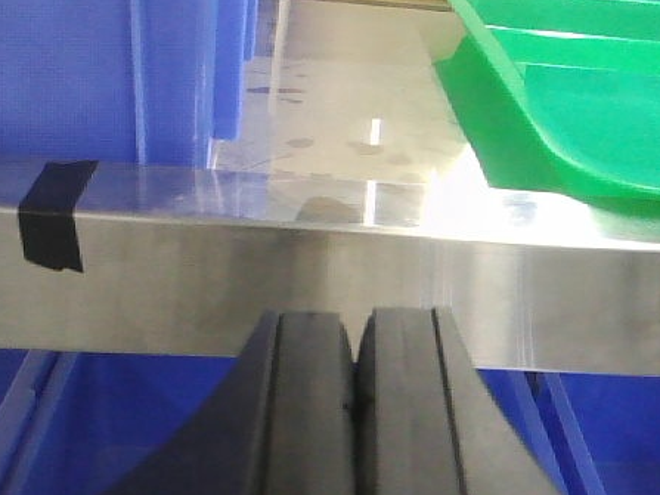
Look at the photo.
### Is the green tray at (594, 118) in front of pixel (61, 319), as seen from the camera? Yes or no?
No.

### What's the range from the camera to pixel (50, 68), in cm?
25.4

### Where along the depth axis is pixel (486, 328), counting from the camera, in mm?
262

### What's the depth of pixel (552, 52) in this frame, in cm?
51.7

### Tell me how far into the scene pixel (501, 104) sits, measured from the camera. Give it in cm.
35.5

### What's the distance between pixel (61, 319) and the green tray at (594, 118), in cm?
29.6

